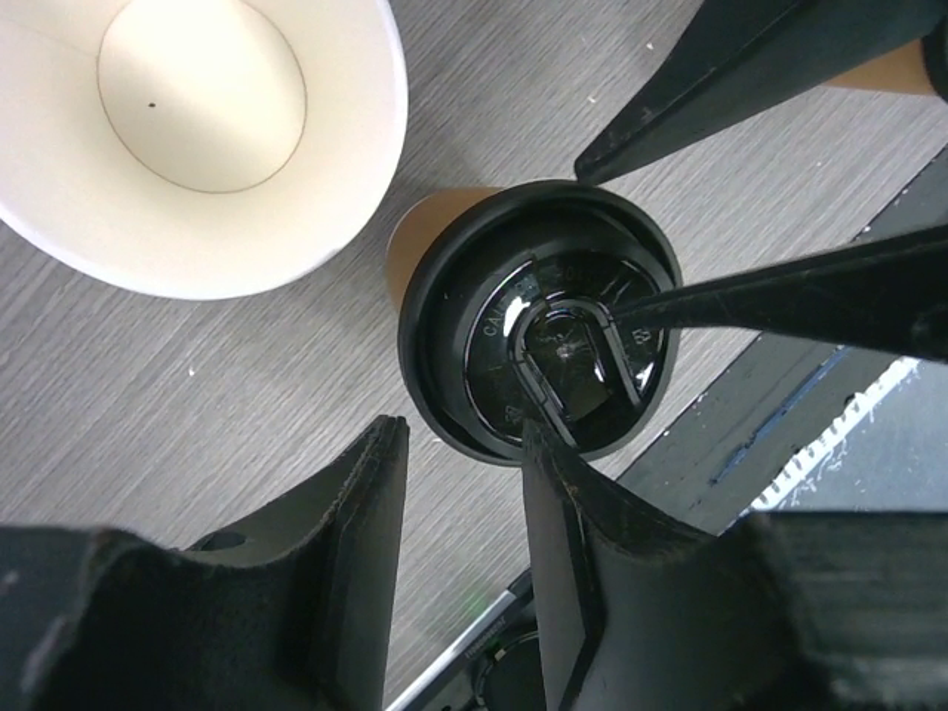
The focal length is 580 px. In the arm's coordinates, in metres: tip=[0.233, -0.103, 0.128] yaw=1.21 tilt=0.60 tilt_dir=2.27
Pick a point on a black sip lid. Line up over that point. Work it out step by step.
Black sip lid: at (511, 336)
Spot straight below the gripper: (445, 405)
Gap right in the picture ~ 0.016 m
Gap up in the picture ~ 0.021 m
Picture right, in the arm's axes = (cos(yaw), sin(yaw)) = (cos(1.21), sin(1.21)) = (0.353, 0.936)
Picture up, in the arm's axes = (-sin(yaw), cos(yaw)) = (-0.936, 0.353)
Move = gap right * picture right + gap up * picture up = 0.016 * (0.353, 0.936) + 0.021 * (-0.936, 0.353) = (-0.014, 0.022) m
Goal = tip + move = (0.233, -0.103) + (-0.014, 0.022) = (0.219, -0.081) m
Length of the move = sqrt((-0.014)**2 + 0.022**2) = 0.026 m
Lined up before moving (within 0.02 m)? 0.026 >= 0.02, so no
